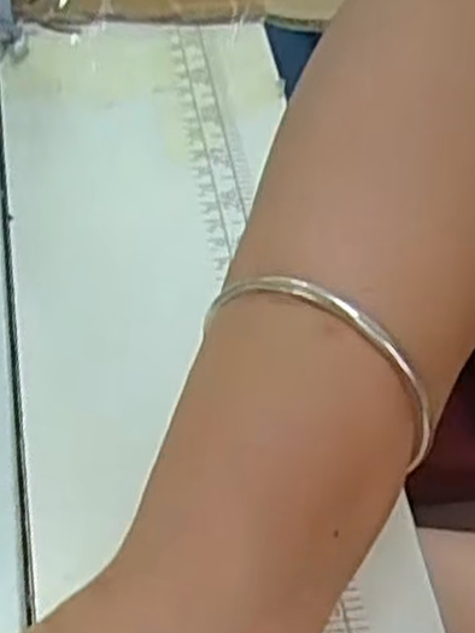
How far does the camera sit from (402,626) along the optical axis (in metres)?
0.27

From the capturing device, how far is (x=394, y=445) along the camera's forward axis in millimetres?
209

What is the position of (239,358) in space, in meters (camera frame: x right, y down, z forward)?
(0.000, 0.010, 0.210)

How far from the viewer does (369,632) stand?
0.877ft

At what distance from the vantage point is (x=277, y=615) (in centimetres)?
18.8

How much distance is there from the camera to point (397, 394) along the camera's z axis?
0.21 metres

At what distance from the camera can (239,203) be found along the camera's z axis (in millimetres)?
381

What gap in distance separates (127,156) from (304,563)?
0.23 m

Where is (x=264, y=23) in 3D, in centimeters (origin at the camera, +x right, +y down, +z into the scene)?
(1.2, -12.9, 45.0)

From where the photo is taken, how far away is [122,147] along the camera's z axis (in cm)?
39.4

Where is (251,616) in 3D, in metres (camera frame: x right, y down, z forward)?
(0.003, 0.061, 0.184)

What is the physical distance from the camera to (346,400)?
20.1 cm

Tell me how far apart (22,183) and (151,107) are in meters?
0.07

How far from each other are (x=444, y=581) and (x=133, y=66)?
0.31m

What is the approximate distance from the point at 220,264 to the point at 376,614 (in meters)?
0.15

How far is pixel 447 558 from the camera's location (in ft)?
1.67

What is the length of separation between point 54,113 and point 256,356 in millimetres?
231
